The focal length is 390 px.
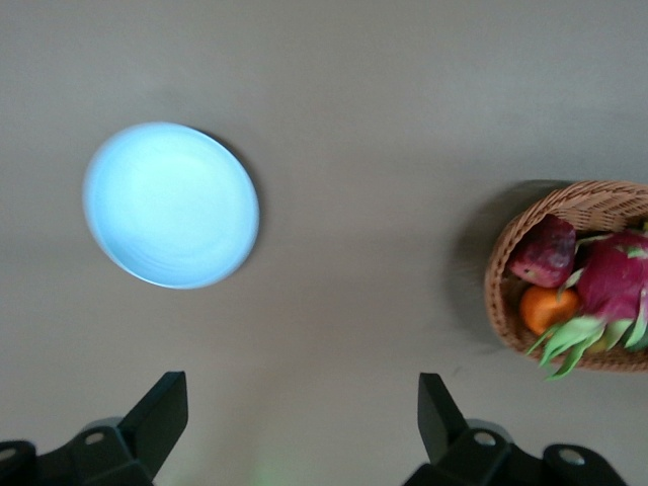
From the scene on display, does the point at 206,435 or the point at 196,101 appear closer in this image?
the point at 196,101

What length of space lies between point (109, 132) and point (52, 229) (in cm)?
14.7

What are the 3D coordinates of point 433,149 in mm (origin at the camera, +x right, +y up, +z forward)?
(131, 121, 482)

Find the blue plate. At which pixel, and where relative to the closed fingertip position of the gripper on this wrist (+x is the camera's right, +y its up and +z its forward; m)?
(170, 206), offset (-0.182, 0.113, 0.315)

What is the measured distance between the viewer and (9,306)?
515mm

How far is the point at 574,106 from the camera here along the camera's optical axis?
47.5 centimetres

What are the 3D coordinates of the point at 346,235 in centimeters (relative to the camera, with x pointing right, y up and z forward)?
(2.5, 1.5, 51.0)

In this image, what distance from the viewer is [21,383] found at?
55.1cm

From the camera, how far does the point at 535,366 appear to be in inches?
23.20

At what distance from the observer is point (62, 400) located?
1.848 ft

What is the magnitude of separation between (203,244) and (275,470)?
39.1 centimetres

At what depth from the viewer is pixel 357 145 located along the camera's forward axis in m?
0.476

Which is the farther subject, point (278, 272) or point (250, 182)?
point (278, 272)

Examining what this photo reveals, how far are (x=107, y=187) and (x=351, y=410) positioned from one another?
45.7 cm

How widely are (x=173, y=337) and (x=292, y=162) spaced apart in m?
0.292

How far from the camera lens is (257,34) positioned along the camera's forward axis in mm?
433

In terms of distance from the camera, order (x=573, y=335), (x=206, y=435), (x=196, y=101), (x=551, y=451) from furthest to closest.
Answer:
1. (x=206, y=435)
2. (x=573, y=335)
3. (x=196, y=101)
4. (x=551, y=451)

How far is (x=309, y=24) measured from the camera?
433 millimetres
